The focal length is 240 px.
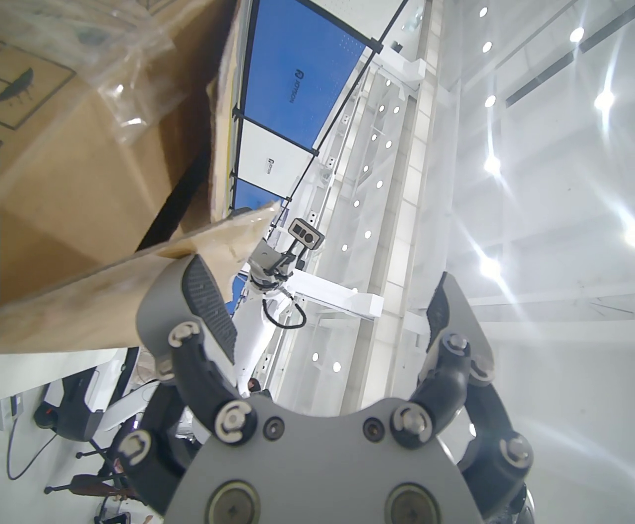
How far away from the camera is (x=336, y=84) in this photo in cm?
224.1

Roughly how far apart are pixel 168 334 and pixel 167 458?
3.7 centimetres

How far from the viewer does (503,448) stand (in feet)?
0.20

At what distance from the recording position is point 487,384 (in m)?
0.07

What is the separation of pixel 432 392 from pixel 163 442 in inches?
3.22

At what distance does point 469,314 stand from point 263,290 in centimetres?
43.3

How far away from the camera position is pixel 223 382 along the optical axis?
0.08m

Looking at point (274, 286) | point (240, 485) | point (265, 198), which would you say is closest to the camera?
point (240, 485)

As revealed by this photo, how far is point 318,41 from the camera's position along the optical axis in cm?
192.9

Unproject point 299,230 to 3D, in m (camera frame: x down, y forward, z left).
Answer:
(-0.061, 0.469, 0.047)

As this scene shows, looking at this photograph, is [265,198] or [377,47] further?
[265,198]

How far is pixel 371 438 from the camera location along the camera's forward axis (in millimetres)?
61

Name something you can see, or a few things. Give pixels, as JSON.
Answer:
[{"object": "clear plastic bag", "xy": [113, 74]}]

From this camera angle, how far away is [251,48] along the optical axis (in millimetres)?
2112

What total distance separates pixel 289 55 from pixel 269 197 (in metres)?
2.59

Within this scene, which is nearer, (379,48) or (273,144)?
(379,48)

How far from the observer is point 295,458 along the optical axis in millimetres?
59

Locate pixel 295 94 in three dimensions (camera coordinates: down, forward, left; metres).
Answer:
(-1.755, 2.435, 0.300)
